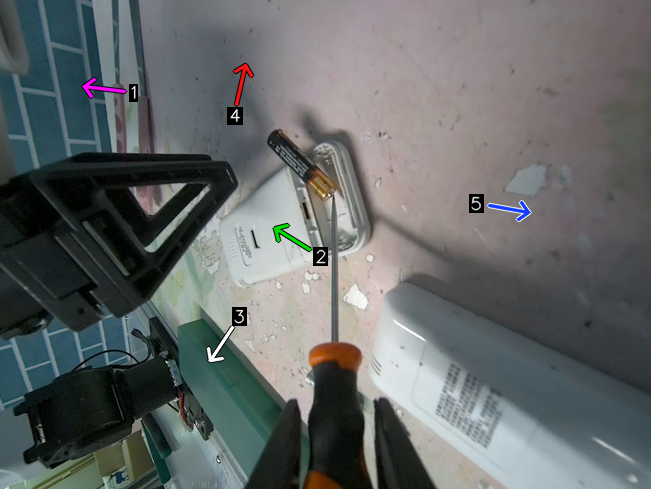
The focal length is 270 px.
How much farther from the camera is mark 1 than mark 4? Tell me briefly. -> Taking mark 4 as the reference, mark 1 is farther away by 10.8 inches.
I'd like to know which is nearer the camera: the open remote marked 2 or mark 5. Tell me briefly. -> Depth-wise, of the open remote marked 2 and mark 5, the nearer is mark 5.
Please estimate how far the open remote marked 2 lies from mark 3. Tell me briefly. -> The estimated distance from mark 3 to the open remote marked 2 is 6.8 inches.
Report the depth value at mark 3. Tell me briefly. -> In this image, the depth of mark 3 is roughly 10.5 inches.
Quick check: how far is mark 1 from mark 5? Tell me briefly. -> The straight-line distance between mark 1 and mark 5 is 24.8 inches.
